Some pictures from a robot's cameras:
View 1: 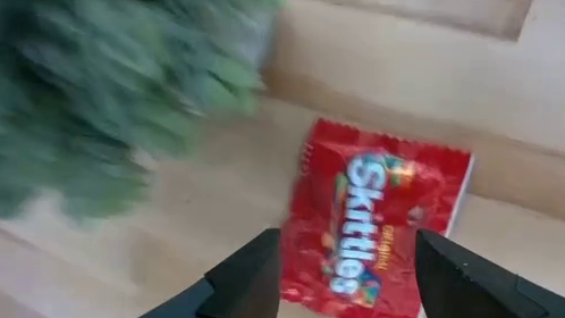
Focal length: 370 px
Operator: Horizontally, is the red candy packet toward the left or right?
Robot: Right.
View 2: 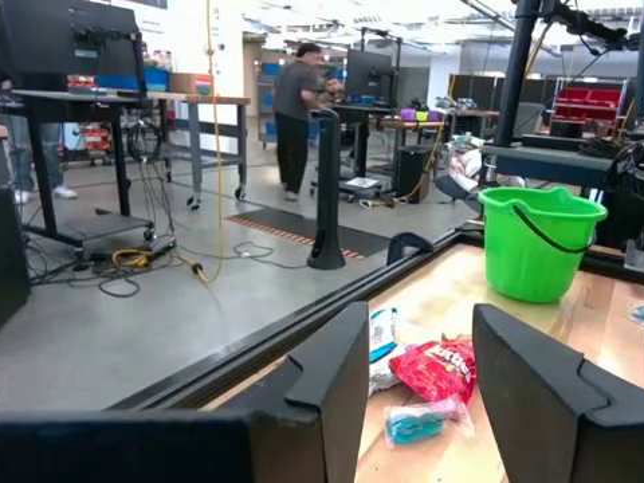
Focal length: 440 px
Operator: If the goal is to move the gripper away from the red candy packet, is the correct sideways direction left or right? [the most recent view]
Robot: Left.
